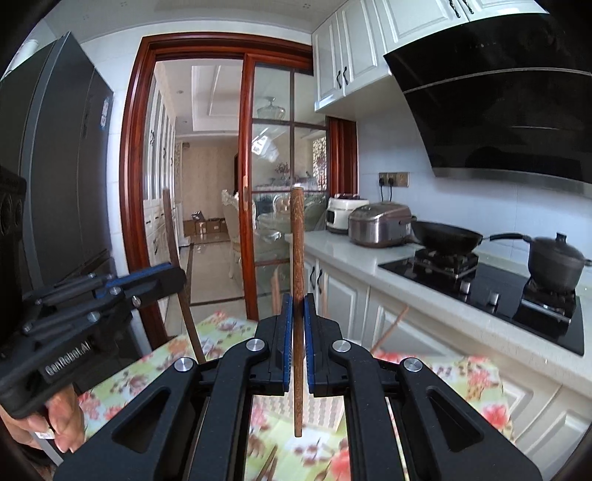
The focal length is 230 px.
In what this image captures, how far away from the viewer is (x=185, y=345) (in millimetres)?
499

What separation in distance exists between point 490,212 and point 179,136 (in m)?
5.219

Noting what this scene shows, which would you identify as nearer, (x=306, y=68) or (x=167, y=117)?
(x=306, y=68)

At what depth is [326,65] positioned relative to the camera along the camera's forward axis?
44.70 inches

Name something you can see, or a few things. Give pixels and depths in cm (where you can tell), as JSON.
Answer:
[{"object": "dark fridge", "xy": [63, 165]}, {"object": "floral table", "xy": [185, 352], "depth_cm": 47.2}]

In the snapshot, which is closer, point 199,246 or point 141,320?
point 141,320

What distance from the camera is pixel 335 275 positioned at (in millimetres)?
1005

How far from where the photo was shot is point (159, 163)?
2.035 m

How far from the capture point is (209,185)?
5.416m

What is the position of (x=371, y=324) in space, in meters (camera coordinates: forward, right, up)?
(0.795, 0.276, -0.302)

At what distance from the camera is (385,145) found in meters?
1.320

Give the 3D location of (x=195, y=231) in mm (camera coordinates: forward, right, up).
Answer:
(5261, -2525, 314)

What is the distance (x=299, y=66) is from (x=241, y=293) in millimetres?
2281

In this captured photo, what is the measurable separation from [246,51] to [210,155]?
456.0cm

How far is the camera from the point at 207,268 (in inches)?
125.96

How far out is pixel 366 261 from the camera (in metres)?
0.891

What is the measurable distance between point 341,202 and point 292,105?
32.03 inches

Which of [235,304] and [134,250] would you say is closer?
[134,250]
